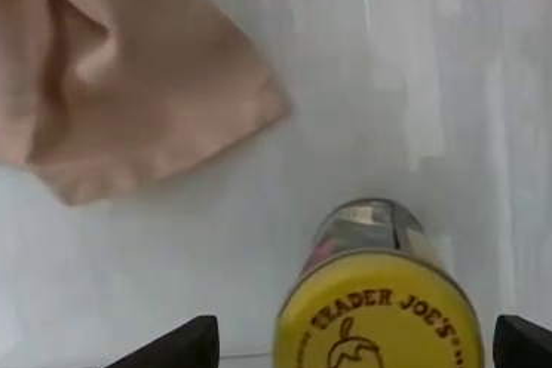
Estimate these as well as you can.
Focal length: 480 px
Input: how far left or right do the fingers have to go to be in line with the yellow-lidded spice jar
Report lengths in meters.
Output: Right by 0.005m
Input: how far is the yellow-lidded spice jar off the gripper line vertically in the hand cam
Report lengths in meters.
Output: Down by 0.005m
